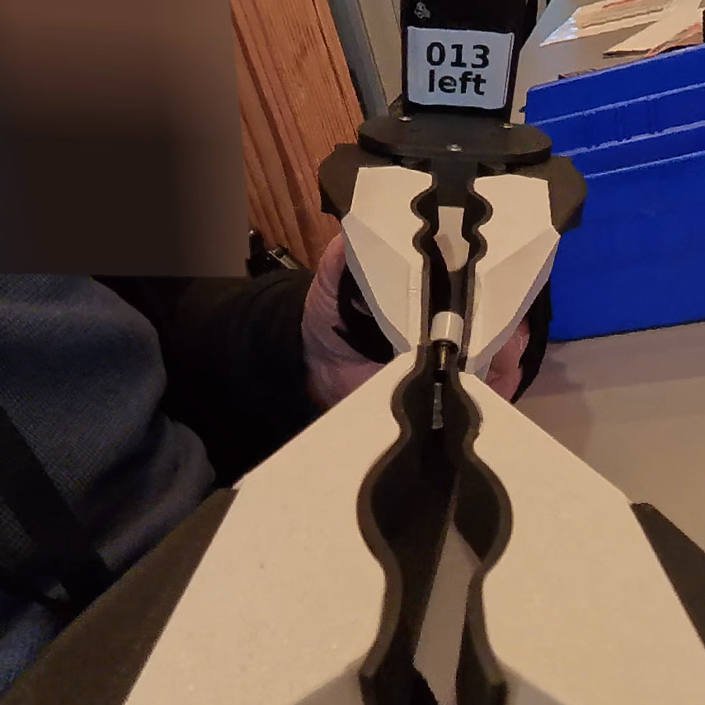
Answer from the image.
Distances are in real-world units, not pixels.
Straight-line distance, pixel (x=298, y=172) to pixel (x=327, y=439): 23.7 inches.
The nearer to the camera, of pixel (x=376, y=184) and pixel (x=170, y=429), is pixel (x=376, y=184).
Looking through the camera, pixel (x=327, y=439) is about 4.2 inches away.
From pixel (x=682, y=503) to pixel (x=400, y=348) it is 7.1 inches.
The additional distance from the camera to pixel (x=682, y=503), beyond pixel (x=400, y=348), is 4.1 inches.
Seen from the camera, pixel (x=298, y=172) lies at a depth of 26.7 inches.
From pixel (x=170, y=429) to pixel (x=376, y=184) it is 7.8 inches.
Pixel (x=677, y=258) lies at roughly 13.4 inches from the camera.
